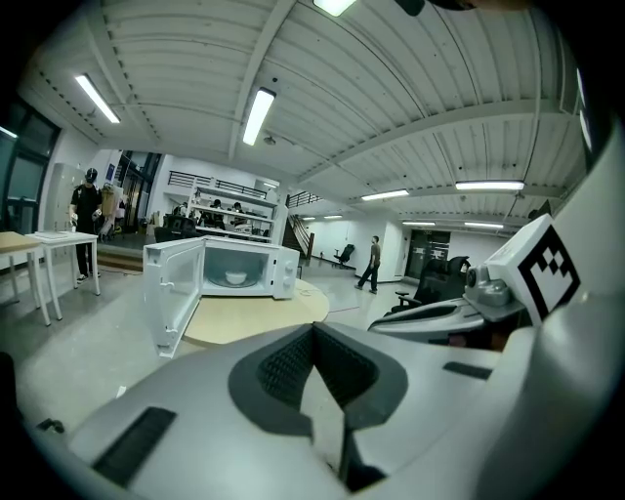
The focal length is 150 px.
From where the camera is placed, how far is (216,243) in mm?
551

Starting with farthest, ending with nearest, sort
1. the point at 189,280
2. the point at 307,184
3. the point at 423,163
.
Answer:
the point at 307,184 → the point at 423,163 → the point at 189,280

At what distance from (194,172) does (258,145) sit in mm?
3603

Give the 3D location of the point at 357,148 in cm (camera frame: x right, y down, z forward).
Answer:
(81.7, -183.4, 225.5)

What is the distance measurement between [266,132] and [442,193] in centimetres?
400.3

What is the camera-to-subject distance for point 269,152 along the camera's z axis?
9.532 ft

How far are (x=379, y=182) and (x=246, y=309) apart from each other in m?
4.05

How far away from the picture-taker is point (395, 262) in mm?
5454

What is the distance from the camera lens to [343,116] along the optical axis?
1671mm

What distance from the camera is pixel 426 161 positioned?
6.865 feet

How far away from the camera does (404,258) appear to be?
18.307 feet

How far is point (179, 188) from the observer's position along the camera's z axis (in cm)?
415.9

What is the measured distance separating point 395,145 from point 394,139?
404mm

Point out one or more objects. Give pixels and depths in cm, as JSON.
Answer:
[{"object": "microwave", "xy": [239, 274], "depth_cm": 67.1}]

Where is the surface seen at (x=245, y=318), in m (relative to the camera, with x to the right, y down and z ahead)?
(-0.245, 0.248, 0.494)

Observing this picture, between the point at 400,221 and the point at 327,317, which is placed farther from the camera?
the point at 400,221

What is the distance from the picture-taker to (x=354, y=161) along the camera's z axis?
109.84 inches

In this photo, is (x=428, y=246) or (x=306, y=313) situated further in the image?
(x=428, y=246)
